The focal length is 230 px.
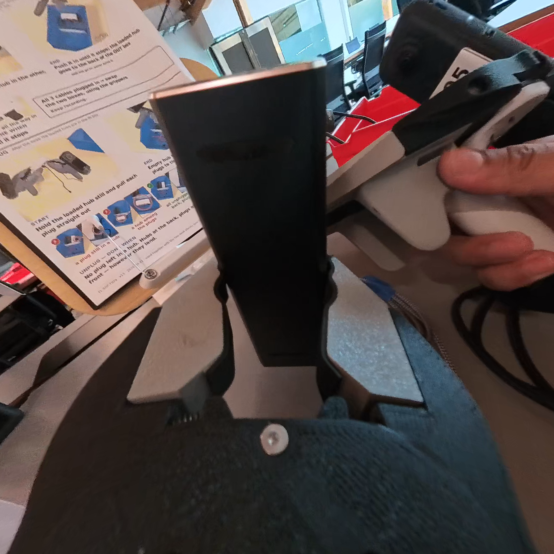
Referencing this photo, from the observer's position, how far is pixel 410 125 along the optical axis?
105mm

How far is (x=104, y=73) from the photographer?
0.29 m

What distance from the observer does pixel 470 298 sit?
0.18 metres

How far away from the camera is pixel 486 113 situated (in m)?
0.11

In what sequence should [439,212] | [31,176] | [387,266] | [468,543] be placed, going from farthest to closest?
[31,176]
[387,266]
[439,212]
[468,543]

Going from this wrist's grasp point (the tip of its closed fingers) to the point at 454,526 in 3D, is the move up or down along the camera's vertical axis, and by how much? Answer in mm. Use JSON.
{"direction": "down", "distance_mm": 57}

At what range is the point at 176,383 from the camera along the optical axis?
0.06 m

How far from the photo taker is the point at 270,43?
0.76m

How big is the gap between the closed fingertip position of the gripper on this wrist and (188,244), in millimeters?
157

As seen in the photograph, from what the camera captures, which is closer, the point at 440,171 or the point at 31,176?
the point at 440,171

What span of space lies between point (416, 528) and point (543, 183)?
5.73 inches

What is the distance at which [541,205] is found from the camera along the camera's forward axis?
0.12 m

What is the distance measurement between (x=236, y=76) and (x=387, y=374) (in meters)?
0.09

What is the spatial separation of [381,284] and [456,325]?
2.64 inches

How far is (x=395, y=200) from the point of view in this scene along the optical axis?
11.5 cm

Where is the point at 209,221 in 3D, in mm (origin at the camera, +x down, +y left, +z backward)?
(-23, 27, -94)

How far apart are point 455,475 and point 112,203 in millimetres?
340

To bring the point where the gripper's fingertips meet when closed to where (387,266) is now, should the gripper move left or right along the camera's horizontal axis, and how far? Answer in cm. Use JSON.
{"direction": "right", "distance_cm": 7.1}

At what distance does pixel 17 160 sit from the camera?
0.24m

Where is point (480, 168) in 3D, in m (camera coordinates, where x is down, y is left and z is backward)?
(-0.051, -0.095, -0.108)

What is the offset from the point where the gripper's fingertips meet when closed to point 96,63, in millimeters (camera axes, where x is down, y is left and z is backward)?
(-250, 224, -137)

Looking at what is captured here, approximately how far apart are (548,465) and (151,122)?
1.479 feet

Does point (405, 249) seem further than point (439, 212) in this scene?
Yes

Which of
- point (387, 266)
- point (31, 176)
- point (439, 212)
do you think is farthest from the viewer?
point (31, 176)

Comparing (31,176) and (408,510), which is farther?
(31,176)

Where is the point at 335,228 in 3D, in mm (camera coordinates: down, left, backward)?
(-31, -38, -150)

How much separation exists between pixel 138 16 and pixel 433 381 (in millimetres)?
499
